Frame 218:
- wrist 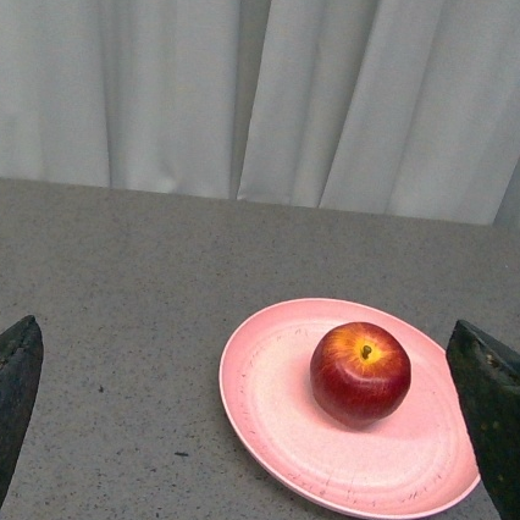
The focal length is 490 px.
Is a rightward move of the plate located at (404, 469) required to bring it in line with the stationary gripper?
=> no
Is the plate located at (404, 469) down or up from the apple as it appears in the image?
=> down
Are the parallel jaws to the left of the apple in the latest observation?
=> yes
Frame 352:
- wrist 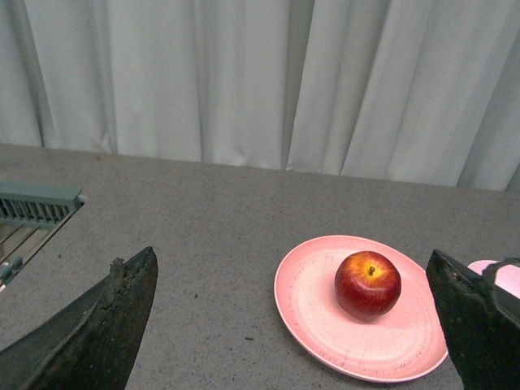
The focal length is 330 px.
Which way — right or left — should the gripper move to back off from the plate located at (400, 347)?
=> left
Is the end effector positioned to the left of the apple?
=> yes
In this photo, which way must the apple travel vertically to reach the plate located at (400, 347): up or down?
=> down
